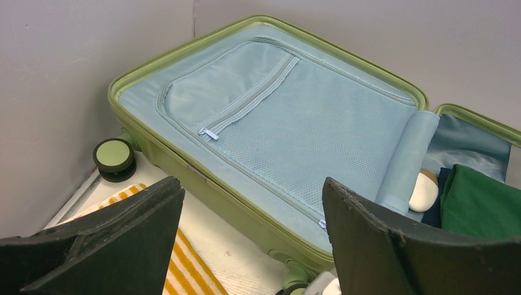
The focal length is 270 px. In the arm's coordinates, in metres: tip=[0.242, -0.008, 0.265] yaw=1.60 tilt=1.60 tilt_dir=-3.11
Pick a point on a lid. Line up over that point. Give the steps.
Lid: pixel (276, 116)
Going straight down, the gripper lands at: (226, 275)
Offset right in the picture ≈ 0.062 m
Offset up in the picture ≈ 0.262 m
Picture right, in the arm's axes = (cos(yaw), sin(yaw)) = (cos(1.60), sin(1.60)) = (-0.029, 1.000)
Picture up, in the arm's axes = (-sin(yaw), cos(yaw)) = (-1.000, -0.029)
Move = offset right · picture right + offset up · picture up = 0.062 · (-0.029, 1.000) + 0.262 · (-1.000, -0.029) = (-0.264, 0.054) m
Target = tip + move = (0.242, -0.008) + (-0.264, 0.054) = (-0.022, 0.046) m
Length of the move = √((-0.264)² + 0.054²) = 0.269 m
Lined up before moving (within 0.02 m)? 0.269 ≥ 0.02, so no
